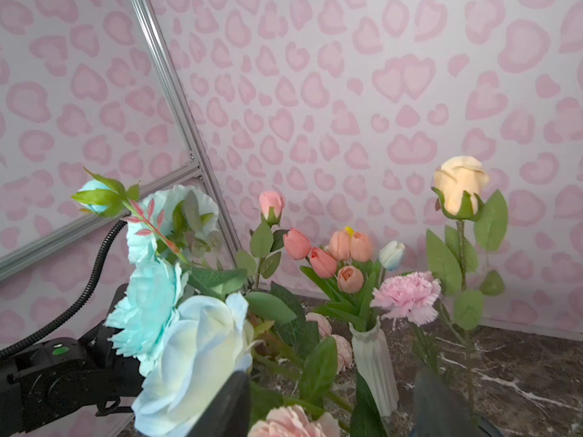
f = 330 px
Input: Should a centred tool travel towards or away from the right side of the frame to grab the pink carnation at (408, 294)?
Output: Towards.
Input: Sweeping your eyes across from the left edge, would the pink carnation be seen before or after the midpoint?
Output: After.
